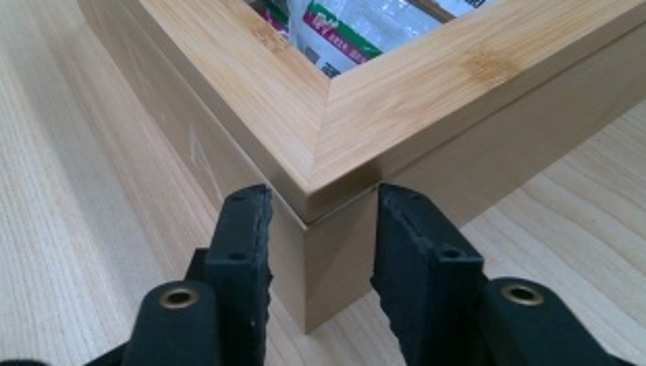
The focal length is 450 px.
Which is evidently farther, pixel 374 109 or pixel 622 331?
pixel 622 331

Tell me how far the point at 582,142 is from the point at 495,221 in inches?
2.53

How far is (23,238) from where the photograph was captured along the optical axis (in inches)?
6.91

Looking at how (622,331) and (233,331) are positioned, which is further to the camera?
(622,331)

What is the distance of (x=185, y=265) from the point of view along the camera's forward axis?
171mm

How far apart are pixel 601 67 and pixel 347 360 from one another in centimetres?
12.2

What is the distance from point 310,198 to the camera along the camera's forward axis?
0.081 metres

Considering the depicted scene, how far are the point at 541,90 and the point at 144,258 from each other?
14.6 cm

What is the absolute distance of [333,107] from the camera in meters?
0.090

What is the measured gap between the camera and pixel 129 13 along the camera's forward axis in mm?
144

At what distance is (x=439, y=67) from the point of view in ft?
0.317

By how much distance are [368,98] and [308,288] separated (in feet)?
0.169

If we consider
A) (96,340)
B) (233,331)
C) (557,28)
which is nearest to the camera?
(233,331)

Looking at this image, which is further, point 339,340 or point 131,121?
point 131,121

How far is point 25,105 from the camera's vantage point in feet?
0.718

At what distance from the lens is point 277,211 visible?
97mm

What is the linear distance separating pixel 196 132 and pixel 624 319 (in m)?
0.163

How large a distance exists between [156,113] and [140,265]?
7.0 centimetres

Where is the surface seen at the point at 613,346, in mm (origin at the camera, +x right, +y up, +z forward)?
(99, -56, 162)

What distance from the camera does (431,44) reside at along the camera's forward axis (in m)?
0.100

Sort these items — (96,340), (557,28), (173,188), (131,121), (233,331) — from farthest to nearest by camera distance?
(131,121) > (173,188) > (96,340) > (557,28) > (233,331)

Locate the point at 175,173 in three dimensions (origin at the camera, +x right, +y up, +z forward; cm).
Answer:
(-6.6, 0.4, 19.7)

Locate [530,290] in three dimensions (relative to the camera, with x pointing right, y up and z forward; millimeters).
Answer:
(31, -16, 70)
